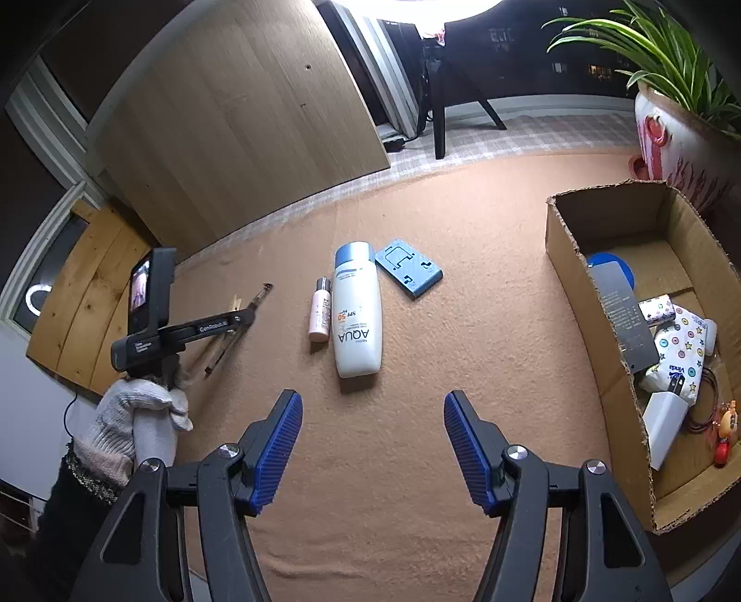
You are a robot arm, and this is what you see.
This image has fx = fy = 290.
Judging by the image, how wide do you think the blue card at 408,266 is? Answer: ~0.039 m
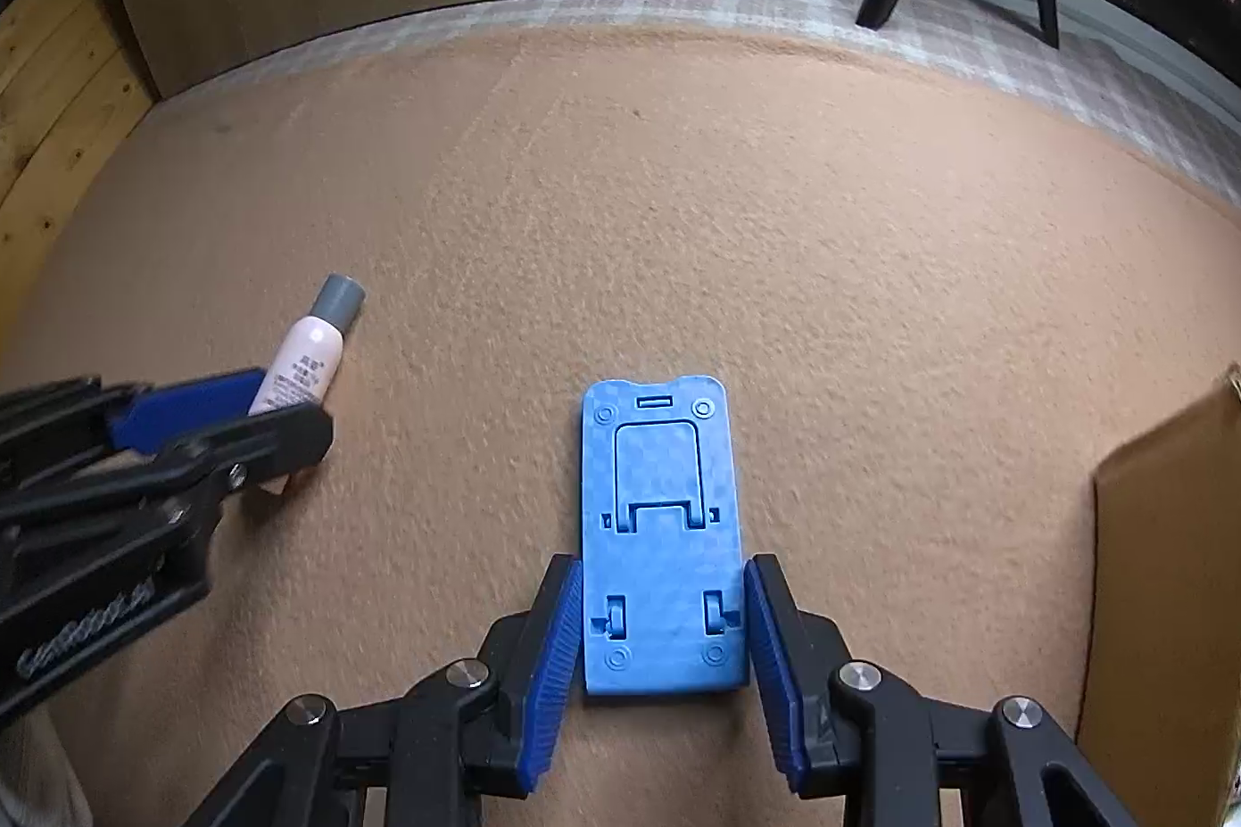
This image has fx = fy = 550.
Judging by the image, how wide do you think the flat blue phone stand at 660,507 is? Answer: ~0.035 m
